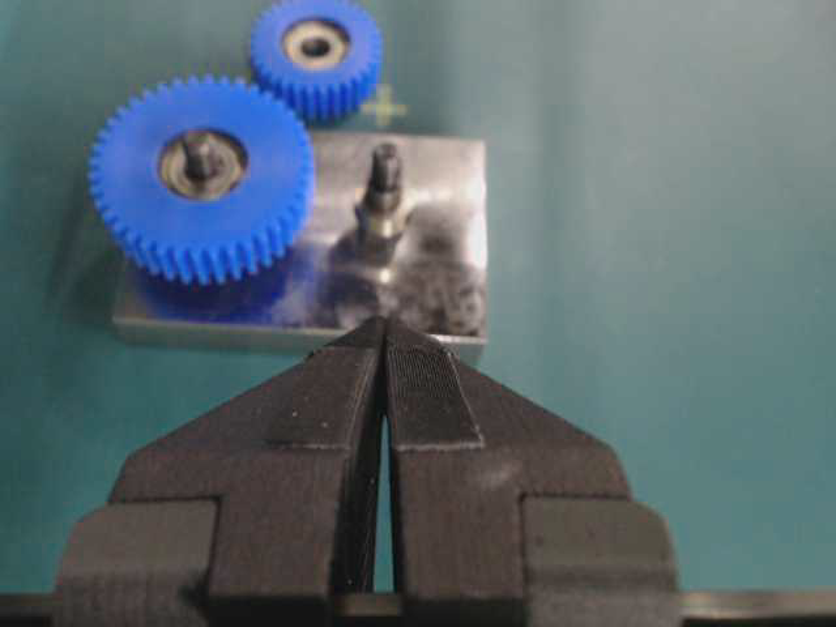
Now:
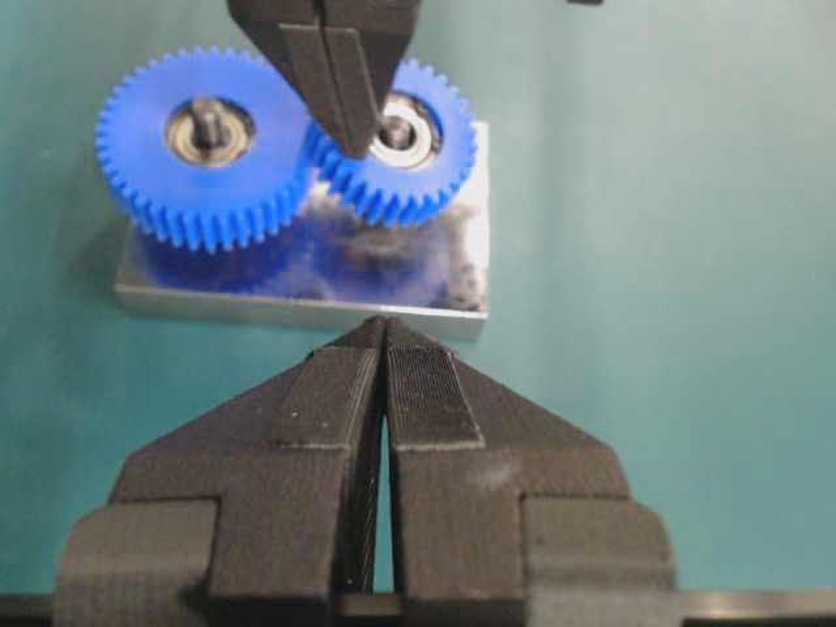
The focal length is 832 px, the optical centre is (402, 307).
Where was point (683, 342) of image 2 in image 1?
[685, 362]
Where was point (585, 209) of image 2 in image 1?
[584, 227]
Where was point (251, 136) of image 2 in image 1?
[244, 167]
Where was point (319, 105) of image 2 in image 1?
moved
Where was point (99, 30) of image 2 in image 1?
[93, 57]
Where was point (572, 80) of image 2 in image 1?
[569, 95]
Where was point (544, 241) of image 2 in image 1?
[542, 260]
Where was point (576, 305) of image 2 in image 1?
[576, 325]
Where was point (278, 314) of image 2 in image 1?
[276, 342]
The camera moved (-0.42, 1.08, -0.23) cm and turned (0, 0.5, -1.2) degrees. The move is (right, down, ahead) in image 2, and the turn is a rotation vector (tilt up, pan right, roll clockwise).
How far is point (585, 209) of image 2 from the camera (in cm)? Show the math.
Same point in image 1: (584, 227)
Lens distortion: small
With the camera's turn undone = (584, 227) rotated by (0, -0.5, 1.2) degrees = (578, 231)
Disparity in y = 231 - 209 = 22 px
Pixels from centre = 231 - 307 = -76 px
Depth = (focal length × move down - pixels from centre × move ahead) / disparity = (832 × 1.08 - (-76) × (-0.23)) / 22 = (898.56 - 17.48) / 22 = 881.08 / 22 = 40.0 cm
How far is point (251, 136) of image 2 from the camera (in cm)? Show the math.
Same point in image 1: (244, 167)
Lens distortion: small
With the camera's turn undone = (244, 167) rotated by (0, -0.5, 1.2) degrees = (239, 163)
Disparity in y = 163 - 136 = 27 px
Pixels from centre = 163 - 307 = -144 px
Depth = (focal length × move down - pixels from centre × move ahead) / disparity = (832 × 1.08 - (-144) × (-0.23)) / 27 = (898.56 - 33.12) / 27 = 865.44 / 27 = 32.1 cm
